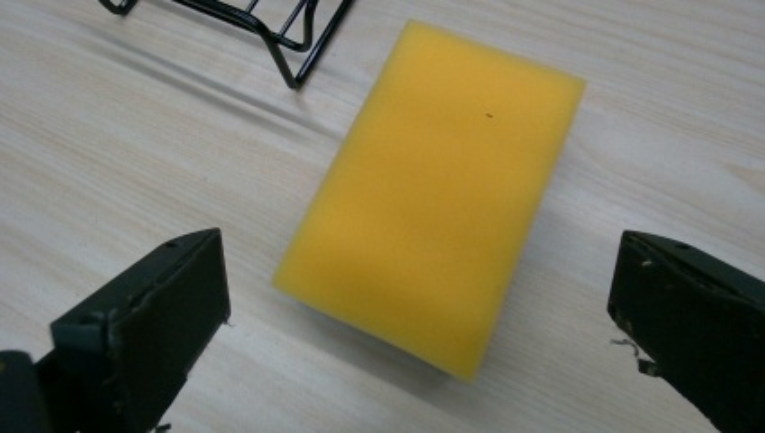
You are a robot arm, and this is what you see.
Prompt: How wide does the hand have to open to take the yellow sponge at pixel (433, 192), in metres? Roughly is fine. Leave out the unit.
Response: 0.07

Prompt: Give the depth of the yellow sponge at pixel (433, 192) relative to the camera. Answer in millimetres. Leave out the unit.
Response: 137

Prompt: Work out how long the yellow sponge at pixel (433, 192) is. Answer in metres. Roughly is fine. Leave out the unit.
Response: 0.11

